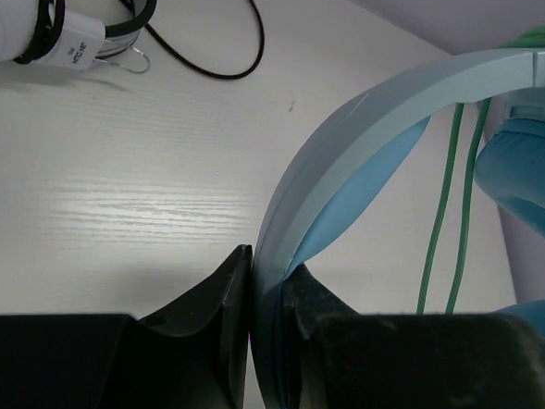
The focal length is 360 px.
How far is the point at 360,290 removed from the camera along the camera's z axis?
39.9cm

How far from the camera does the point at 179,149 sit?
315 millimetres

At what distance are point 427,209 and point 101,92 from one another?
1.405ft

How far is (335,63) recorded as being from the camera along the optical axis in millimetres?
463

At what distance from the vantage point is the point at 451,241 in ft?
1.717

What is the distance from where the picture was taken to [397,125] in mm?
97

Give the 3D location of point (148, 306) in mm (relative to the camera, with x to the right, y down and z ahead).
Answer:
(-93, 77, 272)

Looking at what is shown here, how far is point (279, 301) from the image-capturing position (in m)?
0.108

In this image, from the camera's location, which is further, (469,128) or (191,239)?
(469,128)

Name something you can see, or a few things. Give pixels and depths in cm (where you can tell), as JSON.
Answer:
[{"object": "ear cups", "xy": [527, 171], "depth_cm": 12.9}, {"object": "black cable", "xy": [224, 76]}]

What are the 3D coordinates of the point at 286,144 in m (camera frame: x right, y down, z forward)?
(0.015, -0.063, 0.385)

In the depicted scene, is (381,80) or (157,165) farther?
(381,80)

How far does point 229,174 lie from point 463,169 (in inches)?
17.04

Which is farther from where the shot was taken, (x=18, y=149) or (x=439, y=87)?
(x=18, y=149)

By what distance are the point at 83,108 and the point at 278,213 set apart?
0.235 meters

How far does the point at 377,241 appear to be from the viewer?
0.431 metres

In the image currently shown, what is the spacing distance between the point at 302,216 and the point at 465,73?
0.058 metres

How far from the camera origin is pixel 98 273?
0.258 m
